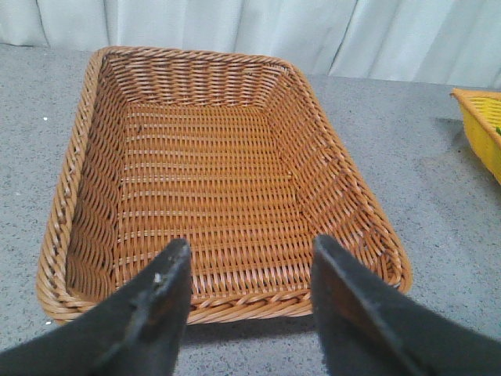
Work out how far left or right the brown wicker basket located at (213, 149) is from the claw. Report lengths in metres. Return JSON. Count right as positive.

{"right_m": -0.036}

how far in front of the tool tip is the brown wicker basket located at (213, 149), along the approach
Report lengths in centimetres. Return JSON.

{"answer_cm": 30.2}

